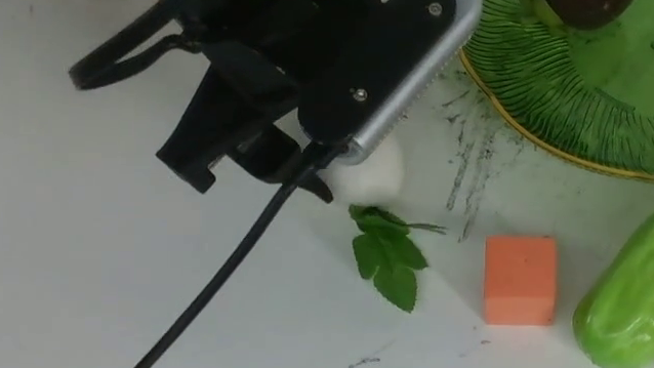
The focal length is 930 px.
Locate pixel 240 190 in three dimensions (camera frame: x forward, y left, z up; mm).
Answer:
(553, 49, -4)

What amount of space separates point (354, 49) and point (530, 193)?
0.196m

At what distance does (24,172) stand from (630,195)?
35.7 centimetres

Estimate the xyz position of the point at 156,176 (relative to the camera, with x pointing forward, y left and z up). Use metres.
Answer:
(0.568, 0.099, 0.004)

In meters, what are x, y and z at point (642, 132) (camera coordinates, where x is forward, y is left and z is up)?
(0.523, -0.182, 0.030)

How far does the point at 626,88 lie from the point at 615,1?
0.177 ft

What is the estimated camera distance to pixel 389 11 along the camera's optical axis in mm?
359

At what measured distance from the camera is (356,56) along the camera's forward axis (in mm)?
359

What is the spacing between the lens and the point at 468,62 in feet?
1.774

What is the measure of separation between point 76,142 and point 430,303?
24.3cm

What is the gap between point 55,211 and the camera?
56.8 cm

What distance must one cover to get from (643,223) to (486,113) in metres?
0.117

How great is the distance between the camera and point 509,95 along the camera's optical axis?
21.19 inches

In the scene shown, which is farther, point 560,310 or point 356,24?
point 560,310

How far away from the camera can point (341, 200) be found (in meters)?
0.533

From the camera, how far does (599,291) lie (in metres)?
0.437

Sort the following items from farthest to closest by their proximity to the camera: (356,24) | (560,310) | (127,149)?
(127,149) → (560,310) → (356,24)

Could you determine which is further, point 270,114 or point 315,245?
point 315,245

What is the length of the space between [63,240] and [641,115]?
0.340 metres

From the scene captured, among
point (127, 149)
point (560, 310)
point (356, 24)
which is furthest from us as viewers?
point (127, 149)

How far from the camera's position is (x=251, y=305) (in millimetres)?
511

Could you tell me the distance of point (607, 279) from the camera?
1.436 feet

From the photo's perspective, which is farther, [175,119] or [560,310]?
[175,119]
